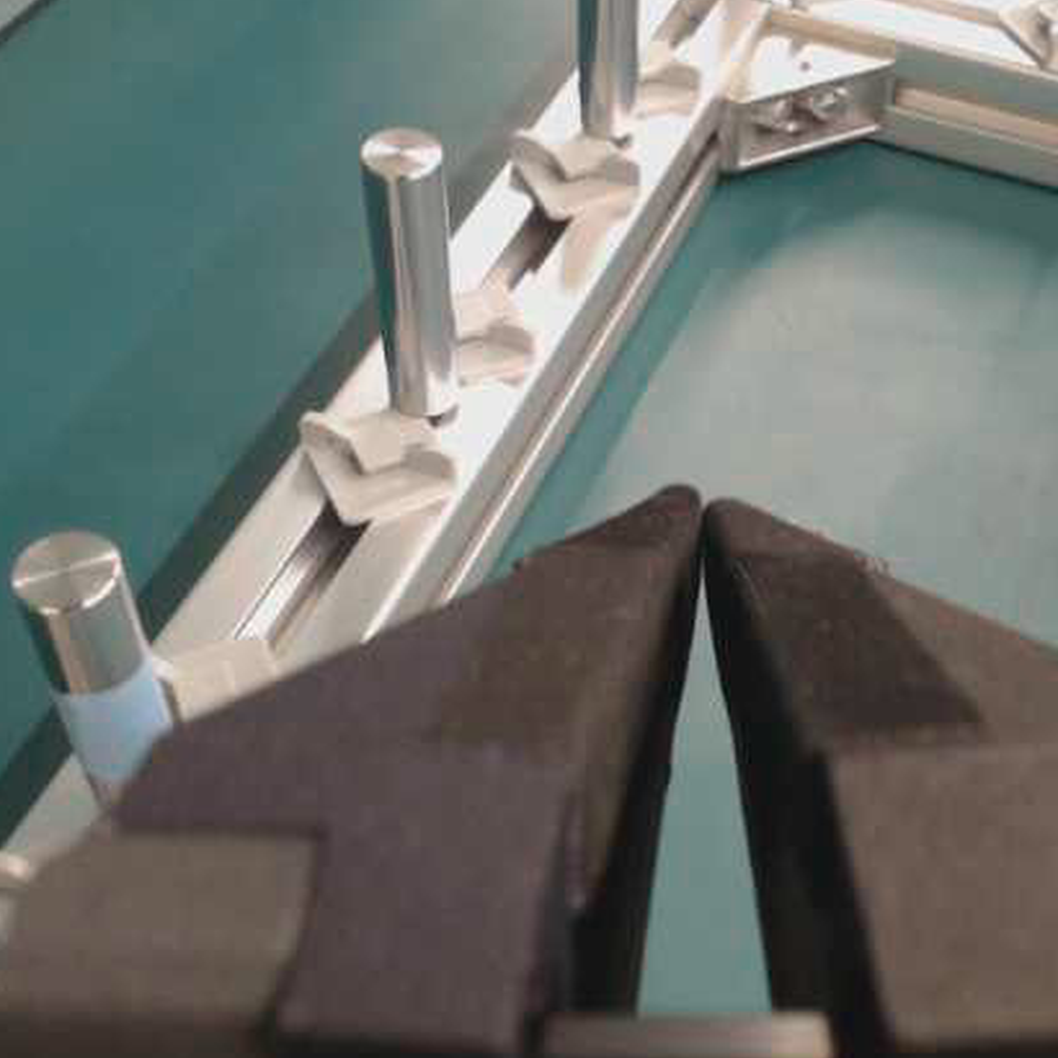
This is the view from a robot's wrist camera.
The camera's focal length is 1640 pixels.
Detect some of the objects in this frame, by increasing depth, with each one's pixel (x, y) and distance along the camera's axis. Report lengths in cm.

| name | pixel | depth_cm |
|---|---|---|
| silver metal cylinder | [73, 594] | 18.2 |
| silver metal cylinder | [406, 194] | 23.4 |

